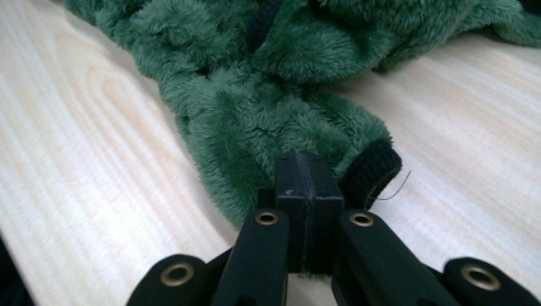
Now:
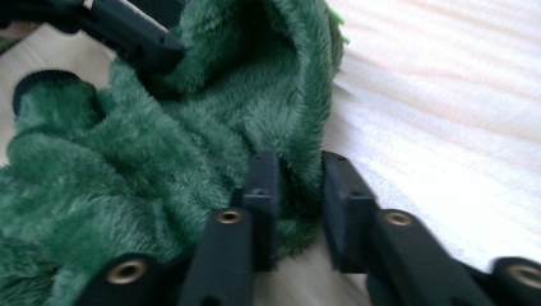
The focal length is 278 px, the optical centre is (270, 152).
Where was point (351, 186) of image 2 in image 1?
on the gripper
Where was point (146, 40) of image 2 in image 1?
out of view
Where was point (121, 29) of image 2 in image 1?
out of view
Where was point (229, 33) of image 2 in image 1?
out of view
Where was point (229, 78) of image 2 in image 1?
out of view
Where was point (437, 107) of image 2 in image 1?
out of view
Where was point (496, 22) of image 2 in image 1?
out of view
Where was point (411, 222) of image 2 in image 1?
on the gripper
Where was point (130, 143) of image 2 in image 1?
out of view
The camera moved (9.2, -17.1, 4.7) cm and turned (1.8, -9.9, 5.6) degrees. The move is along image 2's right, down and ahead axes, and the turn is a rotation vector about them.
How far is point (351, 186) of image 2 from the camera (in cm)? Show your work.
Same point in image 1: it moves with the camera, so can't triangulate
Depth by eye ≈ 7.4 cm
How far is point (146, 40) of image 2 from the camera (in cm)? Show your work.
Same point in image 1: out of view, so can't triangulate
Depth by eye ≈ 10.4 cm
